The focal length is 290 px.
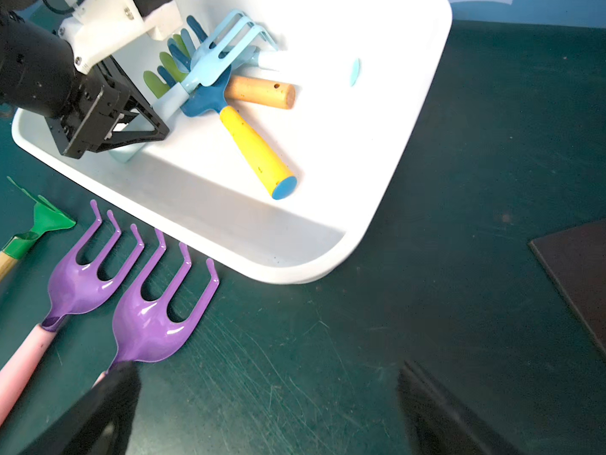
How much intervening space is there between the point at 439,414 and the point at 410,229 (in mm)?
165

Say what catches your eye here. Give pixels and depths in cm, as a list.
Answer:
- bare wooden handle [260,91]: 28.9 cm
- dark blue rake [207,100]: 28.8 cm
- dark green table [339,353]: 20.6 cm

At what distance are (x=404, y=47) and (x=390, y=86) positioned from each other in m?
0.033

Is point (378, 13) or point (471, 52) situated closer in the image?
point (378, 13)

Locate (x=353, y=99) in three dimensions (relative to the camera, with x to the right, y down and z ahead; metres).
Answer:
(0.047, -0.117, 0.291)

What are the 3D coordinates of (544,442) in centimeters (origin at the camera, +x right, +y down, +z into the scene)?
(13.0, 11.0, 18.2)

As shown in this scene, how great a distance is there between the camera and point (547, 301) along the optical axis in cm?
21.0

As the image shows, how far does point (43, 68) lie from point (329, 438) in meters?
0.294

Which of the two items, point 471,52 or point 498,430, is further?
point 471,52

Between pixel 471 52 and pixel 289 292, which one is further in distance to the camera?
pixel 471 52

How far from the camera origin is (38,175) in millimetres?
309

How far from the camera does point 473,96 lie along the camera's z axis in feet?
0.920

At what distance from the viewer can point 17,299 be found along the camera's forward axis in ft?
0.805

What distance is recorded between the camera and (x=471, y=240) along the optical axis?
0.230m

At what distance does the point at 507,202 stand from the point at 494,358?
0.349 ft

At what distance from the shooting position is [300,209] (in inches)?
9.92

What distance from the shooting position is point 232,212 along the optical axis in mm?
258

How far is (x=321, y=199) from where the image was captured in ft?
0.830
